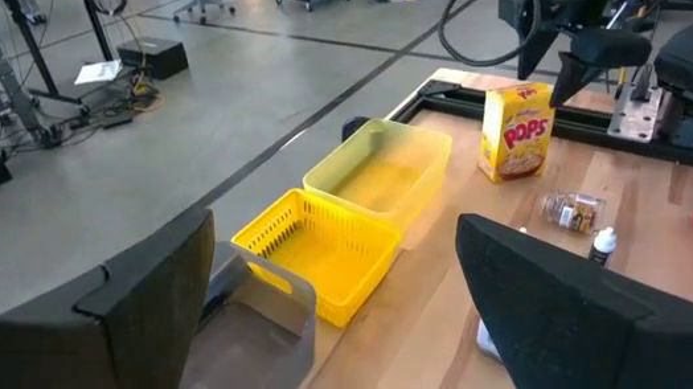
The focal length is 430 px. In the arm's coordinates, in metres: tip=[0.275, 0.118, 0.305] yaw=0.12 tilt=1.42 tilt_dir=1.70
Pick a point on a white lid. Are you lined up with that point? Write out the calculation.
White lid: at (606, 237)
Going straight down, the gripper lands: below the image
Error right in the image ≈ 0.284 m
Error up in the image ≈ 0.251 m
Image right, in the arm's axes = (cos(yaw), sin(yaw)) = (cos(0.12), sin(0.12)) = (0.993, 0.120)
Image up, in the arm's axes = (-sin(yaw), cos(yaw)) = (-0.120, 0.993)
Move = error right × image right + error up × image up = 0.284 × (0.993, 0.120) + 0.251 × (-0.120, 0.993) = (0.252, 0.283) m
Goal = tip + move = (0.275, 0.118) + (0.252, 0.283) = (0.527, 0.401) m
Distance to move = √(0.252² + 0.283²) = 0.379 m
Lined up (within 0.02 m)? 0.379 ≥ 0.02, so no
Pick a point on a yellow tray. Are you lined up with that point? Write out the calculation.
Yellow tray: at (329, 244)
Going straight down, the gripper lands: below the image
Error right in the image ≈ 0.006 m
Error up in the image ≈ 0.314 m
Image right, in the arm's axes = (cos(yaw), sin(yaw)) = (cos(0.12), sin(0.12)) = (0.993, 0.120)
Image up, in the arm's axes = (-sin(yaw), cos(yaw)) = (-0.120, 0.993)
Move = error right × image right + error up × image up = 0.006 × (0.993, 0.120) + 0.314 × (-0.120, 0.993) = (-0.032, 0.313) m
Goal = tip + move = (0.275, 0.118) + (-0.032, 0.313) = (0.243, 0.431) m
Distance to move = √((-0.032)² + 0.313²) = 0.315 m
Lined up (within 0.02 m)? 0.315 ≥ 0.02, so no
